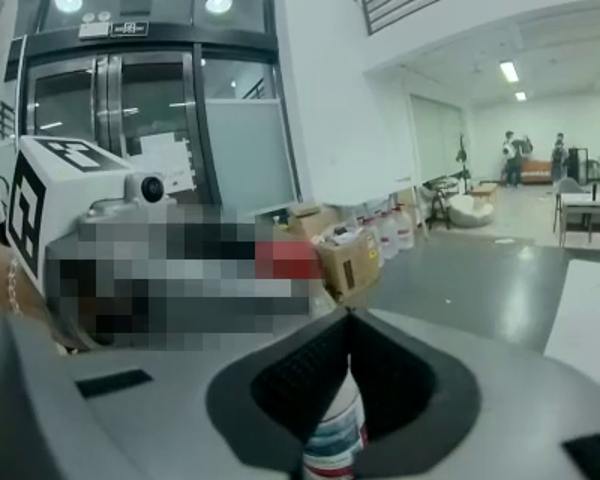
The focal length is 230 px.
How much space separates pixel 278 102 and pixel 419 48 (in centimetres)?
181.6

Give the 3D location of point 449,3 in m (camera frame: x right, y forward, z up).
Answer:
(1.437, 1.221, 2.466)

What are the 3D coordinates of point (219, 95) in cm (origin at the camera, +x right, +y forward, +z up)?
(-91.3, 208.8, 146.0)

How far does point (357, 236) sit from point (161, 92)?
223.7cm

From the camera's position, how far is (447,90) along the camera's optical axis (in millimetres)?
3795

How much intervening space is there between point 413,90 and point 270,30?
2.817m

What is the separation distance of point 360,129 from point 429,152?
2.292 m

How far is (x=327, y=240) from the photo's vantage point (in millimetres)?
1968

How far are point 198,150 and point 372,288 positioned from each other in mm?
2061

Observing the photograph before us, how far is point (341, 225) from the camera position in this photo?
2108 millimetres

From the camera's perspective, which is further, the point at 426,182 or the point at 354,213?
the point at 426,182

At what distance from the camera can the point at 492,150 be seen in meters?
4.868

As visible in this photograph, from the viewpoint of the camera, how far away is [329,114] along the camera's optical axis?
2.381 metres

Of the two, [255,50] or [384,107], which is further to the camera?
[384,107]

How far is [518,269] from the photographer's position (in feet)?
4.721

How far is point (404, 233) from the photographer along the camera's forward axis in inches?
97.63

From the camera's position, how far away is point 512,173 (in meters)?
4.612

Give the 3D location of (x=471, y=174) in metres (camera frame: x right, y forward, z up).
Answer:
(5.242, 5.449, 1.886)

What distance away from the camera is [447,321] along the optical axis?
1296 millimetres

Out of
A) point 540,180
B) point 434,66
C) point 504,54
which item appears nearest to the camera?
point 504,54

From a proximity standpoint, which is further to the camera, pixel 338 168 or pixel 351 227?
pixel 338 168

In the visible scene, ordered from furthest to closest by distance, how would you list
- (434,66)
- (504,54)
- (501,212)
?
1. (501,212)
2. (434,66)
3. (504,54)

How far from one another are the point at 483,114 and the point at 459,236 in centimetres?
530.2
